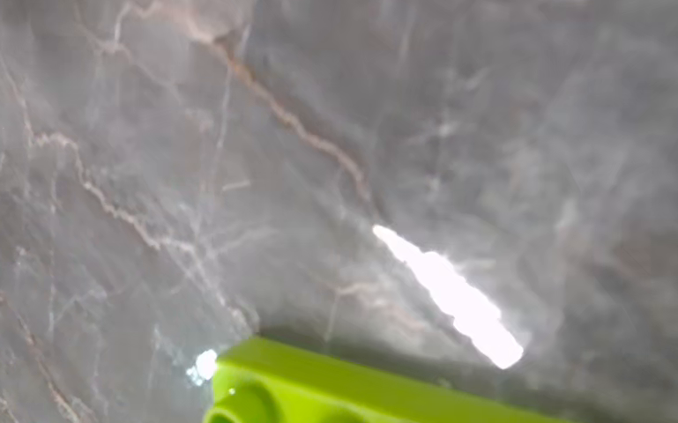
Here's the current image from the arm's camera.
Query: What distance separates the spot at pixel (83,107) from the camera?
1. 10 cm
2. 17 cm
3. 27 cm
Result: 1.
Query: how far away is the spot at pixel (551,386) from the camera in this shot
1. 7 cm
2. 4 cm
3. 2 cm
4. 1 cm
Result: 1.
Query: How far does the spot at pixel (575,218) lie from the point of view of this shot?
1. 4 cm
2. 6 cm
Result: 2.
Query: Length of the straight line joining the spot at pixel (42,306) and the spot at pixel (551,386)?
1. 11 cm
2. 7 cm
Result: 1.
